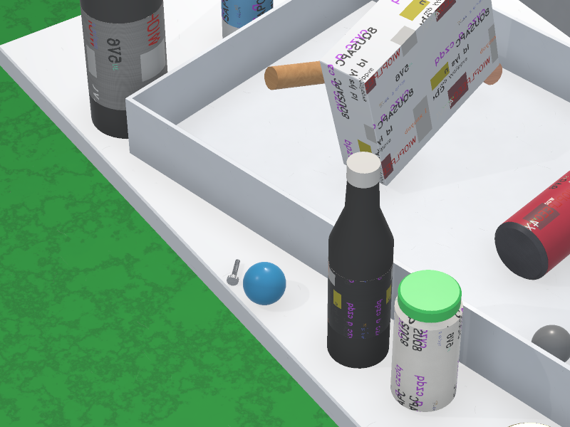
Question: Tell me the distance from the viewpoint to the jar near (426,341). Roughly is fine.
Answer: 1.6 meters

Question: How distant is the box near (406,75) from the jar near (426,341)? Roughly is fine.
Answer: 0.3 meters

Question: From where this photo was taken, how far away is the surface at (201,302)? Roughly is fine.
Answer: 3.1 meters

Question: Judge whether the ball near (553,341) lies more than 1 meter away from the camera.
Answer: yes

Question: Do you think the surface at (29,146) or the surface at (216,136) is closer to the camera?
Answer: the surface at (216,136)

